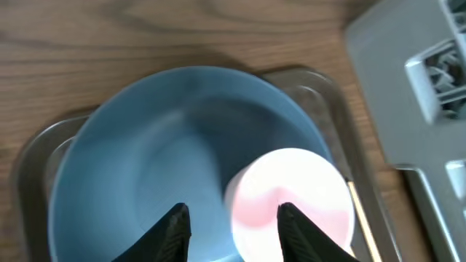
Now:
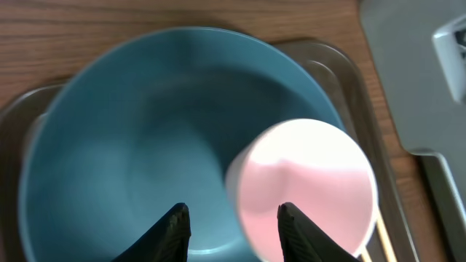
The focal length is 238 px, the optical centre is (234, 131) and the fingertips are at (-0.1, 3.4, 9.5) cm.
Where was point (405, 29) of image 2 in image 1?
[383, 57]
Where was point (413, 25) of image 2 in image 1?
[390, 54]
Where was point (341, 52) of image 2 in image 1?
[326, 78]
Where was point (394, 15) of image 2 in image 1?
[373, 44]
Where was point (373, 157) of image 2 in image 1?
[358, 171]
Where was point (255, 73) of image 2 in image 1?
[250, 102]
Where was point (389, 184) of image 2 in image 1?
[374, 196]
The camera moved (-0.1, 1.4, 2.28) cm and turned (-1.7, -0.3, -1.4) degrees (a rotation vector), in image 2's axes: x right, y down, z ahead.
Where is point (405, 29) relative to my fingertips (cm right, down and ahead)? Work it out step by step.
Same point in image 1: (383, 57)
Lens distortion: small
Corrected for the turn = (383, 57) rotated by (1.7, 0.3, 1.4) degrees = (388, 53)
Shift in y = 53 − 29 = 24 px
Pixels from centre = 53 − 131 = -78 px
Depth = (focal length × move down − pixels from centre × move ahead) ÷ shift = (238 × 1.4 − (-78) × 2.28) ÷ 24 = (333.2 − (-177.84)) ÷ 24 = 511.04 ÷ 24 = 21.3 cm
Right of the camera ≈ 15.6 cm
Down from the camera ≈ -9.3 cm
Offset = (right, down, depth) − fingertips = (15.6, -9.3, 21.3) − (-0.1, 3.4, 9.5) = (15.7, -12.7, 11.8) cm
Would closing now pinch that exact spot? no
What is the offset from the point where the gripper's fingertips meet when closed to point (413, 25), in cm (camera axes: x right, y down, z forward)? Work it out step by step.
Same point in image 1: (390, 54)
Lens distortion: small
Corrected for the turn = (390, 54) rotated by (1.7, 0.3, 1.4) degrees = (395, 50)
Shift in y = 50 − 25 = 25 px
Pixels from centre = 50 − 131 = -81 px
Depth = (focal length × move down − pixels from centre × move ahead) ÷ shift = (238 × 1.4 − (-81) × 2.28) ÷ 25 = (333.2 − (-184.68)) ÷ 25 = 517.88 ÷ 25 = 20.7 cm
Right of the camera ≈ 15.8 cm
Down from the camera ≈ -9.4 cm
Offset = (right, down, depth) − fingertips = (15.8, -9.4, 20.7) − (-0.1, 3.4, 9.5) = (15.9, -12.8, 11.2) cm
Would closing now pinch that exact spot? no
